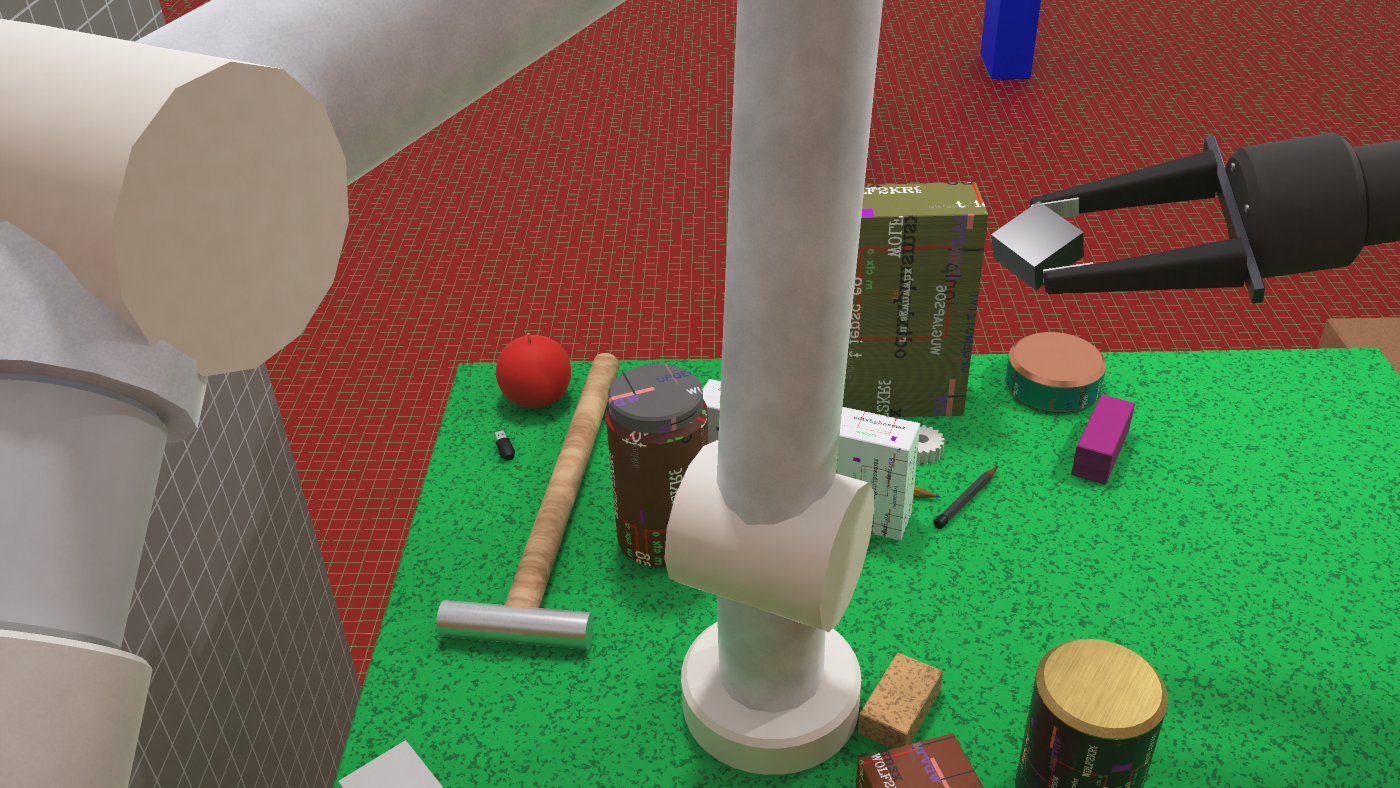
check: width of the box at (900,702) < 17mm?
nope

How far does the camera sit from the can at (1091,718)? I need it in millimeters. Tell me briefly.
Approximately 698mm.

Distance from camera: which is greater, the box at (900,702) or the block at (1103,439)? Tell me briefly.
Farther: the block

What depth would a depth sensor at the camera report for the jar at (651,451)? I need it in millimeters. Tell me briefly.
Depth: 884mm.

